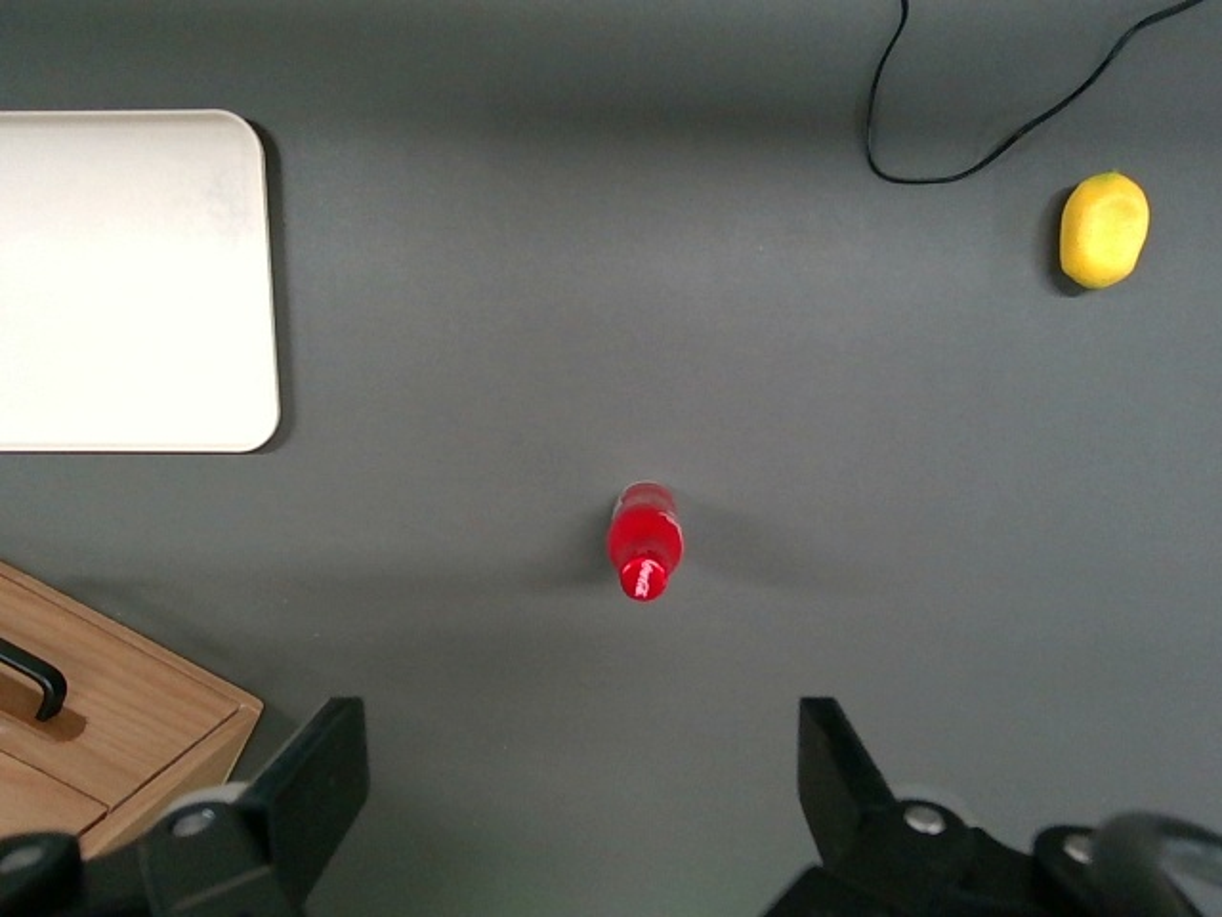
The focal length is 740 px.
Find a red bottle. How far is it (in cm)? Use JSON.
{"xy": [644, 539], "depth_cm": 46.2}
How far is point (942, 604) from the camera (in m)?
0.62
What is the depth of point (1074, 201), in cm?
55.1
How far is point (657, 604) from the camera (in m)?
0.62
